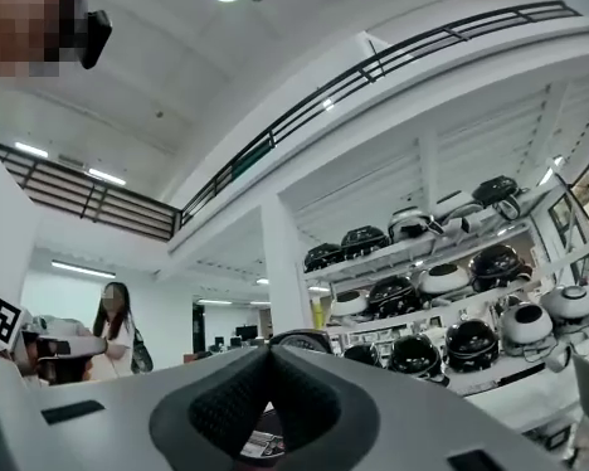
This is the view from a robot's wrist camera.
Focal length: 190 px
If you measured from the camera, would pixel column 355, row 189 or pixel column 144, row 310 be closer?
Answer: Pixel column 355, row 189.
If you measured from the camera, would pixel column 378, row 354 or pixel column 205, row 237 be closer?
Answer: Pixel column 378, row 354.
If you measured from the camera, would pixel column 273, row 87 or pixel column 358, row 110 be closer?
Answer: Pixel column 358, row 110.
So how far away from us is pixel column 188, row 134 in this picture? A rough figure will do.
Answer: 4.3m.
